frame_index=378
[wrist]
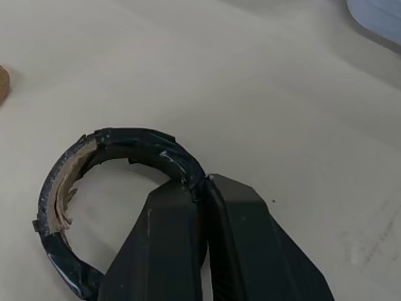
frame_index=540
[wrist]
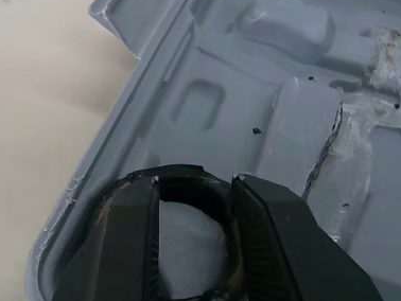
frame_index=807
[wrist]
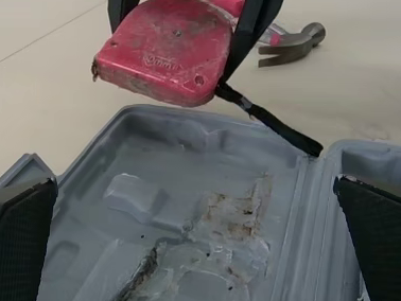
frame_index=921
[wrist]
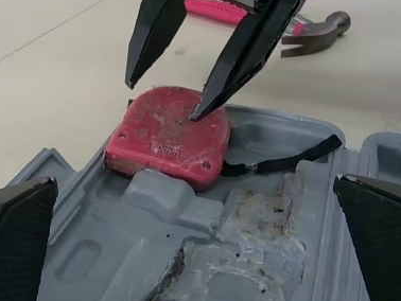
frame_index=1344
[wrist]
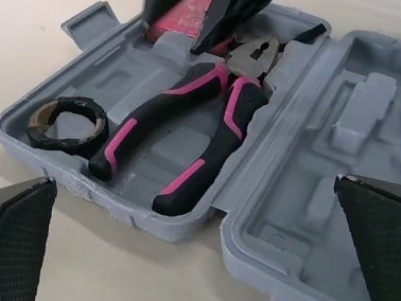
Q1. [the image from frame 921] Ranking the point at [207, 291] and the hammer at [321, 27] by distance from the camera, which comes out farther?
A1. the hammer at [321, 27]

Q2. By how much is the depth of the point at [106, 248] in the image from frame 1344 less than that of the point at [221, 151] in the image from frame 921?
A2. 45 millimeters

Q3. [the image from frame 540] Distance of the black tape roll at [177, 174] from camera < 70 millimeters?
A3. no

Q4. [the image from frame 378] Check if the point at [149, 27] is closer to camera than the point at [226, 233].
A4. no

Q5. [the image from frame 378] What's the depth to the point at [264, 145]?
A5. around 108 millimeters

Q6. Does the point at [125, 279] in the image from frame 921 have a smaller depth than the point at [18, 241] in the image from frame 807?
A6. no

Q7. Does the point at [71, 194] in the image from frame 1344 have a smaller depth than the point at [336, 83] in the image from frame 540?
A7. no

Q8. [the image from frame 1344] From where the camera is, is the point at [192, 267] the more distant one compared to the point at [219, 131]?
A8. no

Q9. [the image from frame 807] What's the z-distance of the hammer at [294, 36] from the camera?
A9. around 361 millimeters

